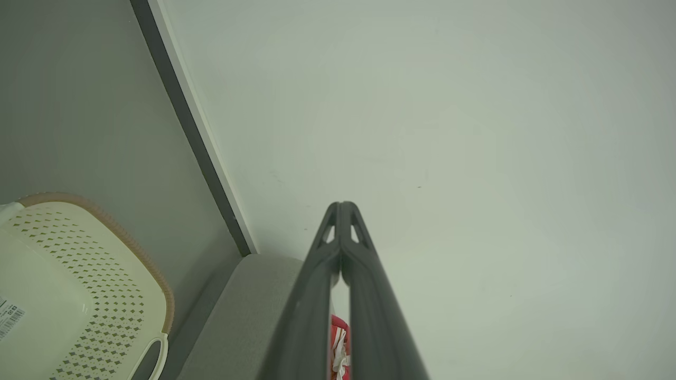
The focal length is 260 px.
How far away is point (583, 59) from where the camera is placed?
1.329ft

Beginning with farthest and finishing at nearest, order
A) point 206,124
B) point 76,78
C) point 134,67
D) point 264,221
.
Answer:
point 264,221
point 206,124
point 134,67
point 76,78

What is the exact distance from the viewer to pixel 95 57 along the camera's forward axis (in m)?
0.416

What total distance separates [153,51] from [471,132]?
661 millimetres

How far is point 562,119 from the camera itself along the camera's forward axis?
0.452 meters

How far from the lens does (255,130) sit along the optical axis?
59.0 cm

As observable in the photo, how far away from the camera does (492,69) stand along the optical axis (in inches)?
17.46

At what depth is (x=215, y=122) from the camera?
23.09 inches

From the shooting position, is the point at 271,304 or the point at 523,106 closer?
the point at 523,106

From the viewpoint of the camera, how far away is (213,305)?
2.080ft

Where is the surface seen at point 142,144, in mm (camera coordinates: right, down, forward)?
(-407, -117, 506)

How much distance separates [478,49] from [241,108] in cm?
48.6

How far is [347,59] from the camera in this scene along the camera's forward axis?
0.476m

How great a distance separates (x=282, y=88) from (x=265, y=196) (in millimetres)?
289

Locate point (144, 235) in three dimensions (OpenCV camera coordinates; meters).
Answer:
(-0.425, 0.075, 0.534)

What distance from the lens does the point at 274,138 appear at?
58.8 centimetres

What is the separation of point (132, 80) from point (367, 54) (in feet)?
1.519

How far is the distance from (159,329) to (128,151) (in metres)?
0.339

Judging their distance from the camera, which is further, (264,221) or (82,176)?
(264,221)

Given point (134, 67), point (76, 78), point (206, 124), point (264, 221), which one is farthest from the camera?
point (264, 221)

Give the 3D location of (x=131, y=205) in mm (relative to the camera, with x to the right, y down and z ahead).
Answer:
(-426, 9, 499)

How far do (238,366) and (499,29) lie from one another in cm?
78.4

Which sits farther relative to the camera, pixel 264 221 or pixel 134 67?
pixel 264 221
